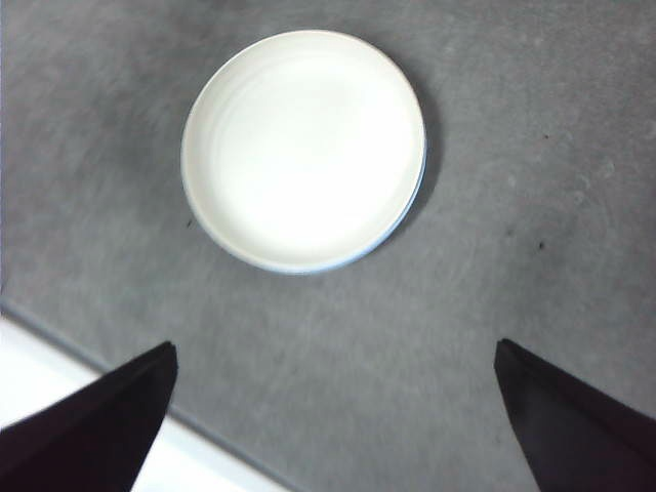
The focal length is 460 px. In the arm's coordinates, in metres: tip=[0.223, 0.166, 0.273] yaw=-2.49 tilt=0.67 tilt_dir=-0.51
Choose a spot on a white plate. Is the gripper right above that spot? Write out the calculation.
White plate: at (303, 149)
Going straight down, the gripper lands at: (432, 357)
Gap right in the picture ≈ -0.099 m
Gap up in the picture ≈ 0.172 m
Picture right, in the arm's axes = (cos(yaw), sin(yaw)) = (cos(-2.49), sin(-2.49)) = (-0.795, -0.606)
Picture up, in the arm's axes = (-sin(yaw), cos(yaw)) = (0.606, -0.795)
Move = gap right * picture right + gap up * picture up = -0.099 * (-0.795, -0.606) + 0.172 * (0.606, -0.795) = (0.183, -0.077) m
Goal = tip + move = (0.223, 0.166) + (0.183, -0.077) = (0.406, 0.089) m
Distance to move = sqrt(0.183^2 + (-0.077)^2) = 0.199 m
Lined up (within 0.02 m)? 0.199 >= 0.02, so no
